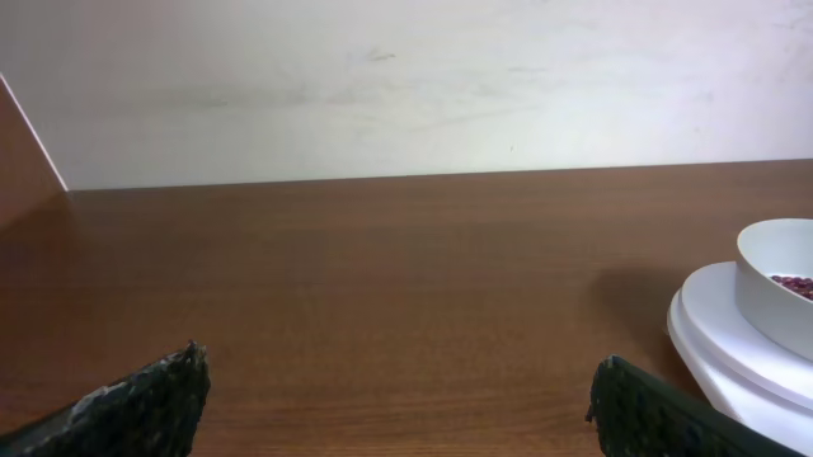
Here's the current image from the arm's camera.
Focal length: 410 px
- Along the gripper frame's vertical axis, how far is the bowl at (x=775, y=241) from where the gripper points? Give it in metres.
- It's 0.068 metres down.
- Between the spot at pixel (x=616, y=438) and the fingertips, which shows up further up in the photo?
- The fingertips are further up in the photo.
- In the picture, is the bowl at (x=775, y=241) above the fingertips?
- Yes.
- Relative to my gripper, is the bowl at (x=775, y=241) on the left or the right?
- Going by the photo, right.
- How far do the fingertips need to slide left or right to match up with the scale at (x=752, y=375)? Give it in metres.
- Roughly 0.209 metres to the right for the scale.
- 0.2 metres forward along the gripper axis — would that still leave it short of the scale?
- No.
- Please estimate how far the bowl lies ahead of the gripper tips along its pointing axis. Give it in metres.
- Approximately 0.196 metres.
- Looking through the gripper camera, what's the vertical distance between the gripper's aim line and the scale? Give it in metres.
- I'd say 0.115 metres down.
